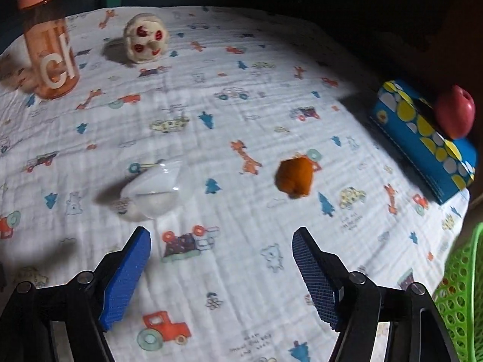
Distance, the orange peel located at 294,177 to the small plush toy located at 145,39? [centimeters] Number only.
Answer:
30.0
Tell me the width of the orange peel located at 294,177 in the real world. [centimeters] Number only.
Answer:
4.2
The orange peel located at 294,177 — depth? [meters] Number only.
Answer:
0.242
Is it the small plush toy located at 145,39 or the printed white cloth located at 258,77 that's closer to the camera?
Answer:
small plush toy
